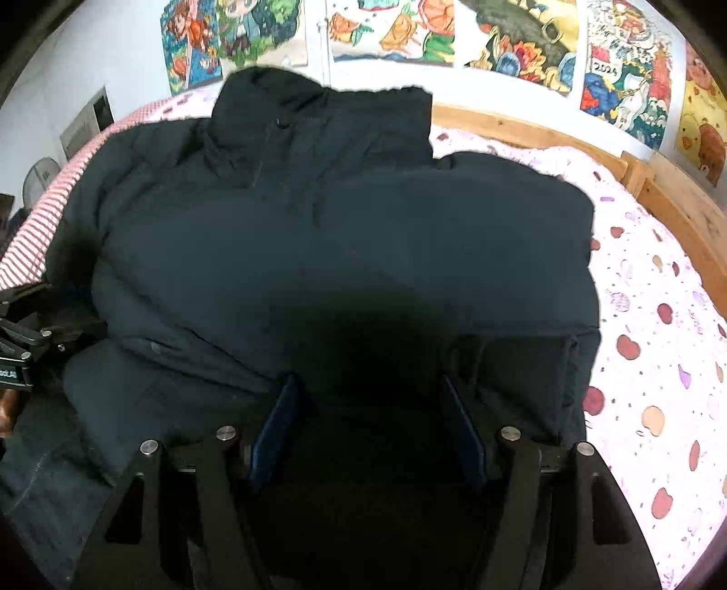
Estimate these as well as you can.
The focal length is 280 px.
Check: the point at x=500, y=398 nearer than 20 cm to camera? yes
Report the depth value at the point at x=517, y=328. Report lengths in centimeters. 11.5 cm
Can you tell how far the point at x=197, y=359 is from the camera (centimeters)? 10.9 cm
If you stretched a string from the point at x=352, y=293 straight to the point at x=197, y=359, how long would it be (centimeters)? 7.8 cm
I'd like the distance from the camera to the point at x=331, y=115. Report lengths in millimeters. 224 mm
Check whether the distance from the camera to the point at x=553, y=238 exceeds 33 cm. no
